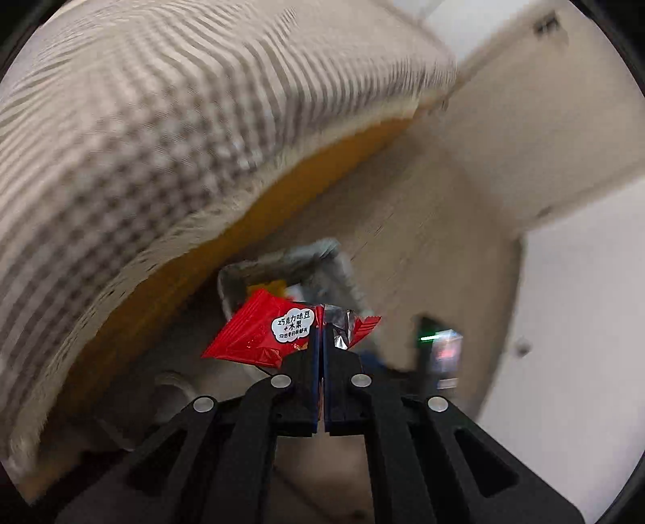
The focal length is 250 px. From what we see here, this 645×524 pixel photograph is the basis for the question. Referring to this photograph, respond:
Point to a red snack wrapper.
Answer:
[266,332]

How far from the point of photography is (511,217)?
108.6 centimetres

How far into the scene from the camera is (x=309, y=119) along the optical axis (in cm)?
16.3

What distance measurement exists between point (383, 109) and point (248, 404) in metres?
0.308

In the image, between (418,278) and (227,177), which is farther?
(418,278)

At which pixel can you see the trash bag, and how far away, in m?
(306, 258), 0.446 m

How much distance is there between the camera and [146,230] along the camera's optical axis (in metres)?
0.105

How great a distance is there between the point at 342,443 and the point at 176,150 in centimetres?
70.1

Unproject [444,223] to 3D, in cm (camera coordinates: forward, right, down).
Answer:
(90.2, 50.5, -19.4)

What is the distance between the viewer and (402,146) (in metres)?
0.945

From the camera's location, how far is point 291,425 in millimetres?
66

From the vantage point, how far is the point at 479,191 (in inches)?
43.69

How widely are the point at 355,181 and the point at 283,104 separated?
691mm

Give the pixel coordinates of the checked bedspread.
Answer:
(141, 121)

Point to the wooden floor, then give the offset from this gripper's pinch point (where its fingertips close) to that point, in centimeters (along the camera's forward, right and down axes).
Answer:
(423, 210), offset (74.0, 39.5, -26.5)

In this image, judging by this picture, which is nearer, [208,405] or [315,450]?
[208,405]

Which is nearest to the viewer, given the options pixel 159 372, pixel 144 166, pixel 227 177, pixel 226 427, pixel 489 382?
pixel 226 427

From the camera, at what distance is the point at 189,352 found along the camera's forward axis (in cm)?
46.6

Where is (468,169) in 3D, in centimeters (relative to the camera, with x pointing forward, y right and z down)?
(111.2, 82.0, -56.3)

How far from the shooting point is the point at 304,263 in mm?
488

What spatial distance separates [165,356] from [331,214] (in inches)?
22.57
